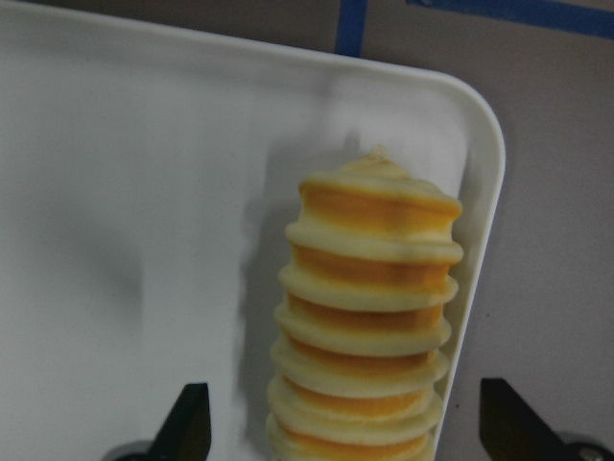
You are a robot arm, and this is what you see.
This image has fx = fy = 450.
the spot at pixel x=514, y=218 range from camera (centimetres) ... 18
the spot at pixel x=45, y=261 range from camera (centimetres) ... 18
the spot at pixel x=512, y=274 range from camera (centimetres) ... 19
the spot at pixel x=280, y=153 range from camera (centimetres) ... 17
the spot at pixel x=241, y=157 range from camera (centimetres) ... 17
the spot at pixel x=348, y=241 range from camera (centimetres) ... 14
camera-to-spot at pixel x=323, y=58 distance (centimetres) ... 16
spatial distance the spot at pixel x=241, y=157 to the spot at pixel x=514, y=218 (centimetres) ... 11
